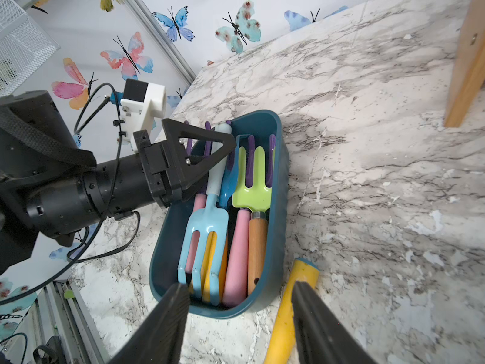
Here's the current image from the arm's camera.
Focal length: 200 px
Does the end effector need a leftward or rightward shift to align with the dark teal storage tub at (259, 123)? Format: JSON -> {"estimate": "right"}
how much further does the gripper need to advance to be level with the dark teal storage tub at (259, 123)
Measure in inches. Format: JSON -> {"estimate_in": 9.5}
